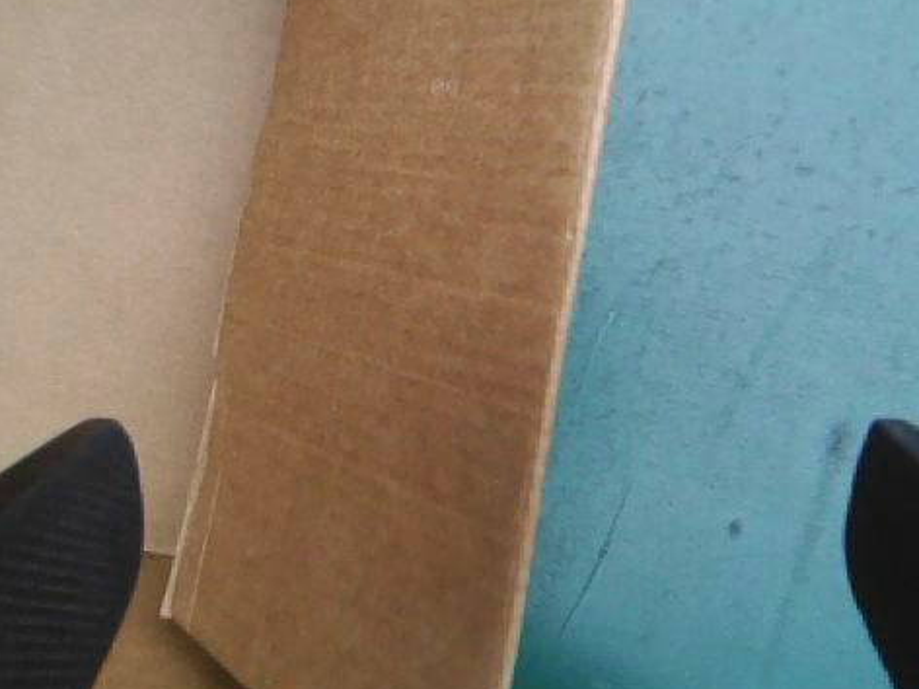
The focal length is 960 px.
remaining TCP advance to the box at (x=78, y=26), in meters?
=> 0.168
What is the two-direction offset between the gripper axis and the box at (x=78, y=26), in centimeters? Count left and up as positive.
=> [11.3, 3.3]
